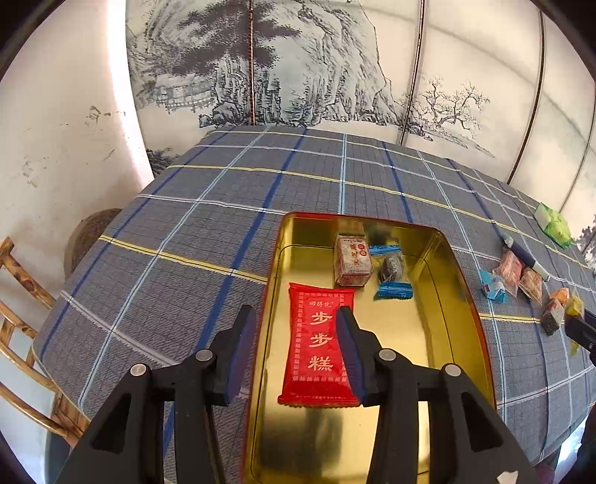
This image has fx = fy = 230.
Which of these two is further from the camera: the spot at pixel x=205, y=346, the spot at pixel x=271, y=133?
The spot at pixel x=271, y=133
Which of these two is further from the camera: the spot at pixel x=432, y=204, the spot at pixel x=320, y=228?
The spot at pixel x=432, y=204
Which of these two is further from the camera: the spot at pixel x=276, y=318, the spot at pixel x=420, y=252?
The spot at pixel x=420, y=252
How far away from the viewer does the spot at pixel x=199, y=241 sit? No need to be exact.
Roughly 10 inches
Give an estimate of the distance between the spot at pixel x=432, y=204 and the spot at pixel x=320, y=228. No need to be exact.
Roughly 10 inches
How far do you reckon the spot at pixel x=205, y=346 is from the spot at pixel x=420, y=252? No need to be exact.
Roughly 10 inches
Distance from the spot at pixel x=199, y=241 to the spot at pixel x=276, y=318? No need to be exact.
Roughly 5 inches
